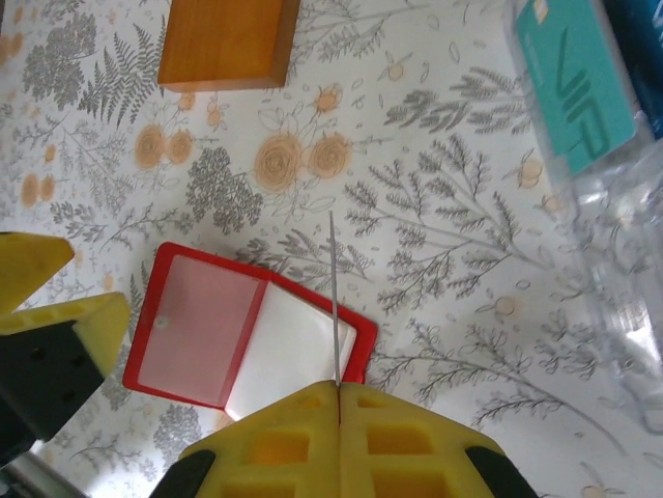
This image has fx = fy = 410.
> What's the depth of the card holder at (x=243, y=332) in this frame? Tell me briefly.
Along the camera's viewing axis, the card holder at (x=243, y=332) is 27.1 centimetres out.
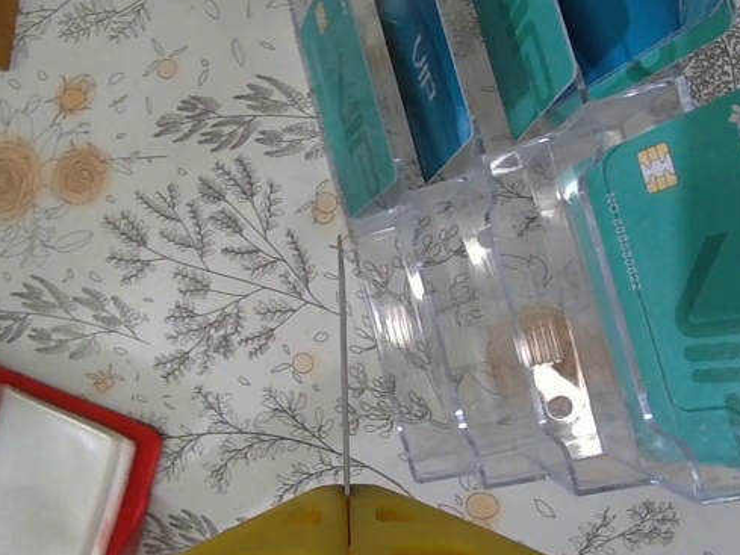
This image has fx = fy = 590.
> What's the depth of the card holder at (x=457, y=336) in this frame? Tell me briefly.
Along the camera's viewing axis, the card holder at (x=457, y=336) is 24.4 centimetres out.
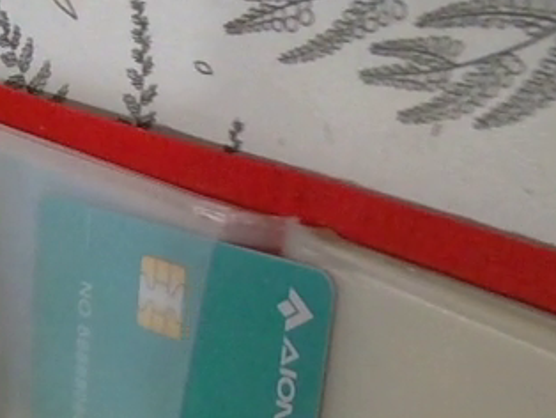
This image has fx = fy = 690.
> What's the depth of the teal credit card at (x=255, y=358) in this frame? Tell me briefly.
Along the camera's viewing axis, the teal credit card at (x=255, y=358) is 9.2 centimetres out.
